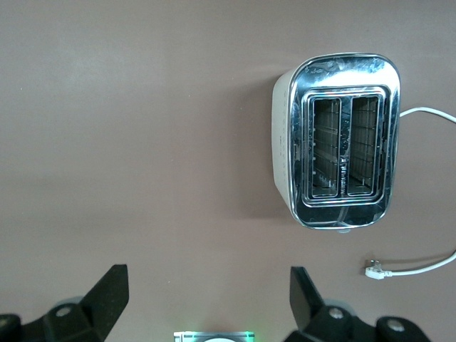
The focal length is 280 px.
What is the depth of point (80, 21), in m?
0.51
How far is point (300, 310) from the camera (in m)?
0.13
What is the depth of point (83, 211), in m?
0.59
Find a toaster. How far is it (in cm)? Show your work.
Position in the image: (343, 141)
Endpoints: (286, 205), (394, 66)
Size in pixels = sqrt((394 - 286)**2 + (205 - 66)**2) = 176 px
Physical size ~ 24.0 cm
Distance = focal length * physical size / size in pixels = 280 * 24.0 / 176 = 38.2 cm
